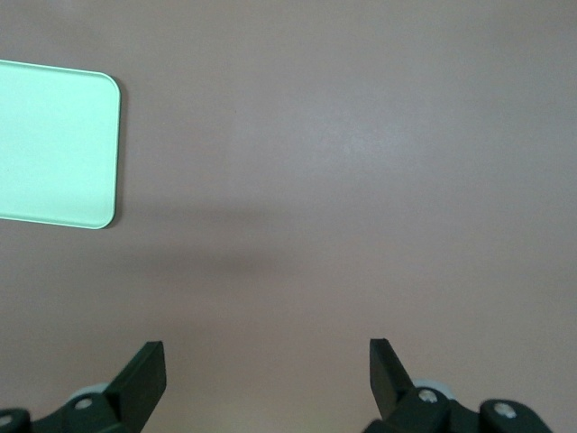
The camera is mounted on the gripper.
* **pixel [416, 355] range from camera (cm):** 65.4
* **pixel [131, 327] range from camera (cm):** 64.6
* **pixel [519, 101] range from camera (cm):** 59.1
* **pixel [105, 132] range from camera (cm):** 59.5
